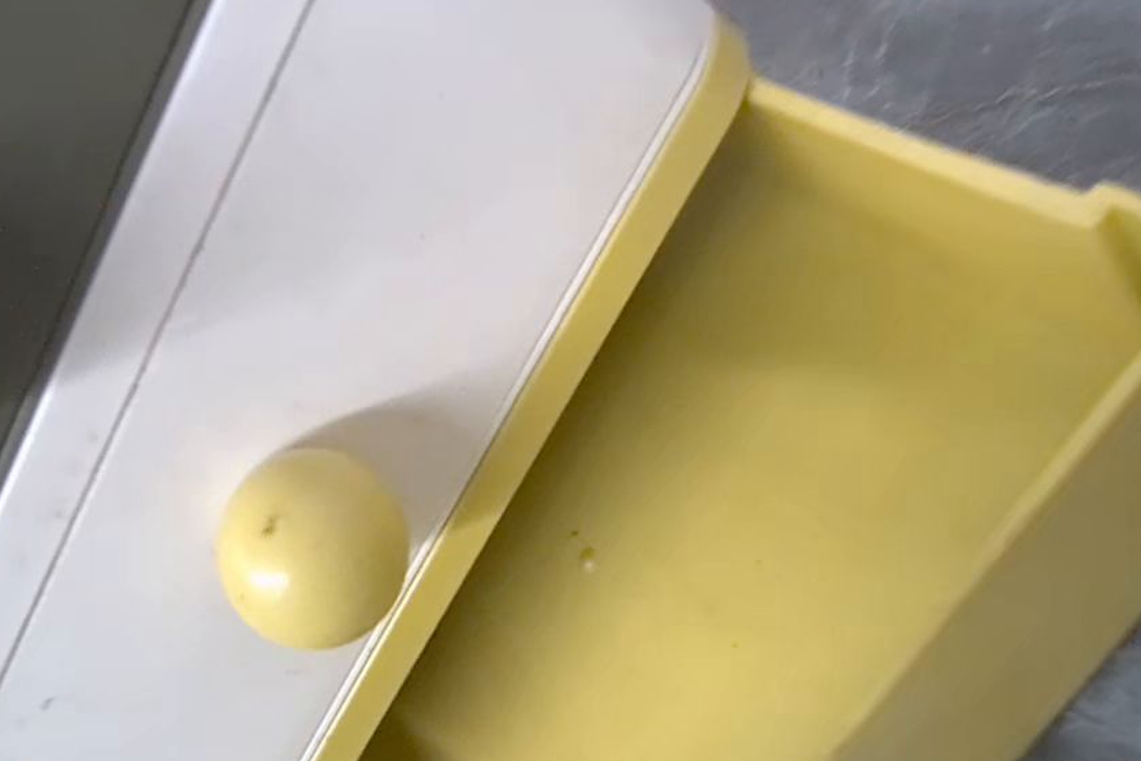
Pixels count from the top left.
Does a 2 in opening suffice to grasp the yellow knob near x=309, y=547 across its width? yes
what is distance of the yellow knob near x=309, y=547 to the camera The yellow knob near x=309, y=547 has a depth from the camera of 12.4 cm.
